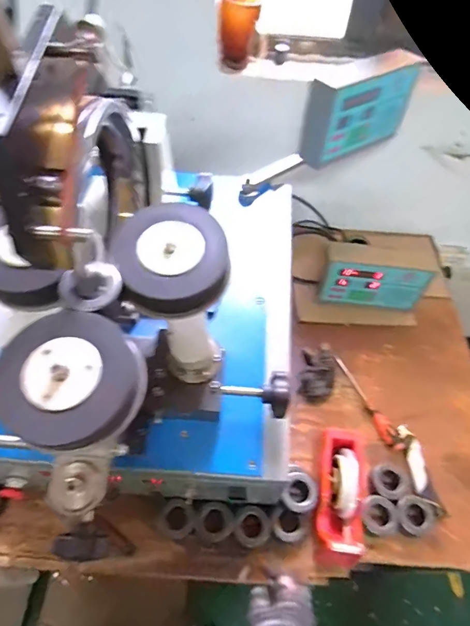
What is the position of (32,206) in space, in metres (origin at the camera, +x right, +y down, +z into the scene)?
(-0.192, -0.101, 0.373)

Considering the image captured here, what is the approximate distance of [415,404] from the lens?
2.732 feet

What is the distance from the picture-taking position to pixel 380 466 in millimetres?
714

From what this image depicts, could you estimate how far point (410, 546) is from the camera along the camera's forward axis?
0.684 meters

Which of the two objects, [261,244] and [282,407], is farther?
[261,244]

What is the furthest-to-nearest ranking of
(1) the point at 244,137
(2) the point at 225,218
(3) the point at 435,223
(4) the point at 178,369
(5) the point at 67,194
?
(3) the point at 435,223 > (1) the point at 244,137 > (2) the point at 225,218 > (4) the point at 178,369 > (5) the point at 67,194

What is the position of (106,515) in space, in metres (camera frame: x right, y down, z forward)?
(-0.213, 0.335, 0.655)

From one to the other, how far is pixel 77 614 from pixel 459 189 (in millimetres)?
1525

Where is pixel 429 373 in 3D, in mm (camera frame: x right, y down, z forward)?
(427, 132, 865)

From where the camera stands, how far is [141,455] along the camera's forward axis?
557 millimetres

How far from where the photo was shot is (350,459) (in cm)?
64.5

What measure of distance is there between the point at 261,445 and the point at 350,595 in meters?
0.885

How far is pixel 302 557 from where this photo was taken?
2.173 ft

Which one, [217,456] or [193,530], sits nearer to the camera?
[217,456]

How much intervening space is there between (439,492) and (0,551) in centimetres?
76.3

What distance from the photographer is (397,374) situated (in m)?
0.867

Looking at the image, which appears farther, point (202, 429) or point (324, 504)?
point (324, 504)

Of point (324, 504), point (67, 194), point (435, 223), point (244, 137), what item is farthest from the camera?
point (435, 223)

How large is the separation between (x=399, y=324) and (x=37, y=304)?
2.517ft

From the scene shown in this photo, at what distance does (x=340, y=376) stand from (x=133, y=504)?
1.538ft

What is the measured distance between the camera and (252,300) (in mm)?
677

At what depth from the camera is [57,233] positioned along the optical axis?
358 mm

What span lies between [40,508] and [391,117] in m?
0.952
